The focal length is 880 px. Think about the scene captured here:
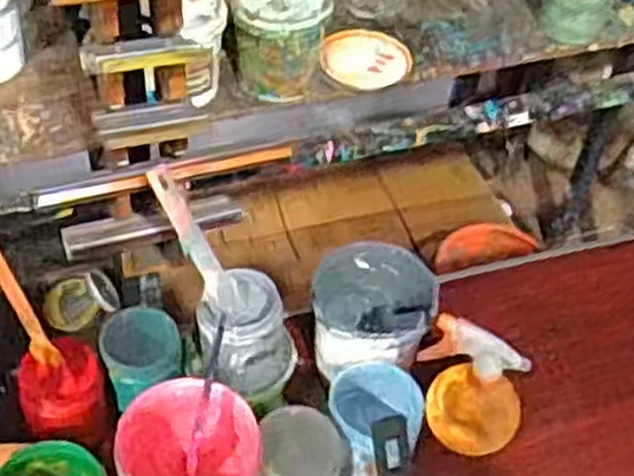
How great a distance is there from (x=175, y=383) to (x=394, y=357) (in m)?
0.23

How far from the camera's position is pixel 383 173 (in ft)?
6.59

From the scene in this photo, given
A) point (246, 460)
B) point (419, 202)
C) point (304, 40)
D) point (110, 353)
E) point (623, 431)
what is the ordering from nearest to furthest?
point (246, 460)
point (110, 353)
point (623, 431)
point (304, 40)
point (419, 202)

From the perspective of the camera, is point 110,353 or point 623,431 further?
point 623,431

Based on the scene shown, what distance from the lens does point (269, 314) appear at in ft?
2.80

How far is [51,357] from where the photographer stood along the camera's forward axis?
2.792ft

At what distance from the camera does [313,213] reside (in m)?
1.90

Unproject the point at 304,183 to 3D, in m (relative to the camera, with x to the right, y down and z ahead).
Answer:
(-0.030, -0.119, 1.934)

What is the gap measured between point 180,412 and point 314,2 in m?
0.56

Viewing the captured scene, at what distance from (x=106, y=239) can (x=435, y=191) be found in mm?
1120

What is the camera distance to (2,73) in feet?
3.74

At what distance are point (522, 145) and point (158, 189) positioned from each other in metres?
1.33

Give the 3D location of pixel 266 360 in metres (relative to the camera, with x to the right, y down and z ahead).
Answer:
(-0.051, 0.122, 0.874)

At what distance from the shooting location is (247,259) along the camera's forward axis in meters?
1.88

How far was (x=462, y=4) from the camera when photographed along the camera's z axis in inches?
53.48

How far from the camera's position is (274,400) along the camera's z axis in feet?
3.03

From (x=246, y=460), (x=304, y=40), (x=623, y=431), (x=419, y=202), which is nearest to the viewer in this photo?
(x=246, y=460)

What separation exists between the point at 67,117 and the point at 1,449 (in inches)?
18.69

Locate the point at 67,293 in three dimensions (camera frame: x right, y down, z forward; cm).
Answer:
(-50.2, 11.2, 173.8)

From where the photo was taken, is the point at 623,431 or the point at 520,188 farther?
the point at 520,188

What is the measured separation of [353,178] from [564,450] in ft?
3.66

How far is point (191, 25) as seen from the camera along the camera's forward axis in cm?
106.1

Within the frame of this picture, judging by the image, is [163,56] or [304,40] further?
[304,40]
